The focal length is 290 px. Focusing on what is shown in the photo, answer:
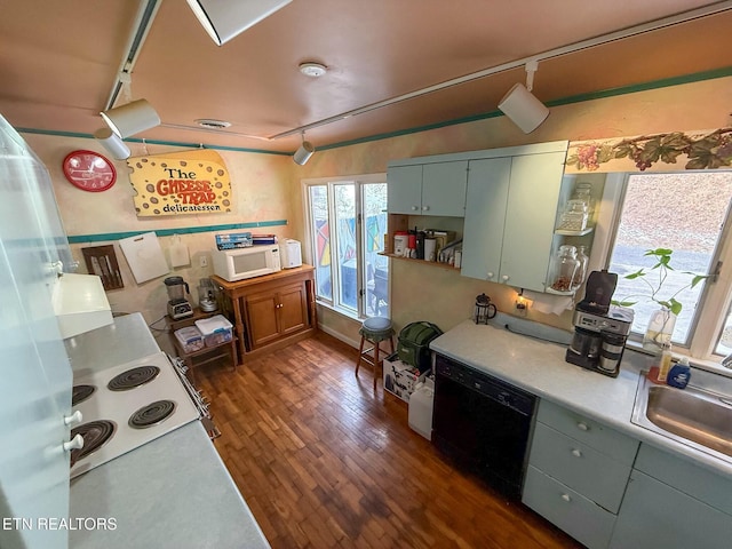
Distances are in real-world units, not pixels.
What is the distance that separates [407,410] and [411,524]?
35.9 inches

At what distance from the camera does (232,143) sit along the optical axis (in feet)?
10.3

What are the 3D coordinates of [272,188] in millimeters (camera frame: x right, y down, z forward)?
(-1192, -1105, 3762)

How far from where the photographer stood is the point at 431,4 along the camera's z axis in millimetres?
863

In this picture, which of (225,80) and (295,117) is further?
(295,117)

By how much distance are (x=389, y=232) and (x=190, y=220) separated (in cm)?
221

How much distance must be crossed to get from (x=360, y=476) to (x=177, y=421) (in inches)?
50.3

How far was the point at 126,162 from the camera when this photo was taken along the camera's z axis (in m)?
2.77

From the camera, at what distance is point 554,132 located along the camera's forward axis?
177 cm

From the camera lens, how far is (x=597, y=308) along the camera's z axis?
1.64 metres

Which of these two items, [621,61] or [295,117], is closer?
[621,61]

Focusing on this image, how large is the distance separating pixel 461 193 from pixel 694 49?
1118 millimetres

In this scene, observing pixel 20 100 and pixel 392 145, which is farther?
pixel 392 145

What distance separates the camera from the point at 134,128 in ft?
4.46

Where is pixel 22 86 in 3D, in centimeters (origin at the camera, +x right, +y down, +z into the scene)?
(-168, -92, 144)

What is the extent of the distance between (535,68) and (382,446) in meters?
2.46

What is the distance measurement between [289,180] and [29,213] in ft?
9.91

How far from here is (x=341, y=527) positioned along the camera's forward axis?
1.72 m

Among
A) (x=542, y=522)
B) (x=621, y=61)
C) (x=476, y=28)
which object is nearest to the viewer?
(x=476, y=28)

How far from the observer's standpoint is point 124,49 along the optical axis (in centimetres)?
111

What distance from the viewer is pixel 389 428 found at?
7.91 ft

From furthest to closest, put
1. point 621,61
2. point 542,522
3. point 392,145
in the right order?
point 392,145
point 542,522
point 621,61

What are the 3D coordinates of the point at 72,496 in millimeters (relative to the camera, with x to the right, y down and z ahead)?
(-1004, 761, 1006)
